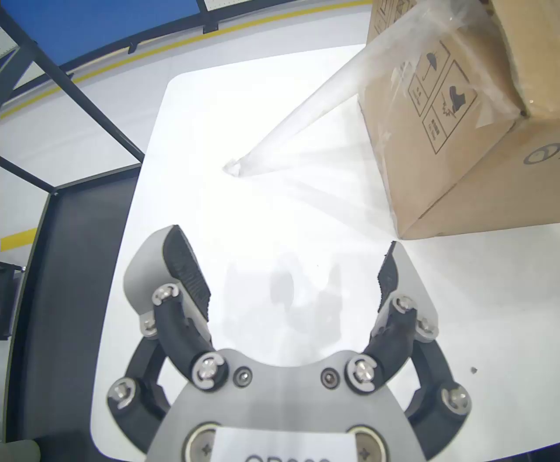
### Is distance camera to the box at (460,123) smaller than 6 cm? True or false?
false

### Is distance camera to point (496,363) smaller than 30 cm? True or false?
true

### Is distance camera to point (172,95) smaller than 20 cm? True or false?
false

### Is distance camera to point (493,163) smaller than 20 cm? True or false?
true

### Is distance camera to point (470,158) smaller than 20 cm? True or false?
true

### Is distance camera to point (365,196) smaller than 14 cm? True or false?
false

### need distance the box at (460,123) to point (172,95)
The actual distance between the box at (460,123) and point (172,95) is close to 46.4 cm.

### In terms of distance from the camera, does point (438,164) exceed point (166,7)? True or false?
false

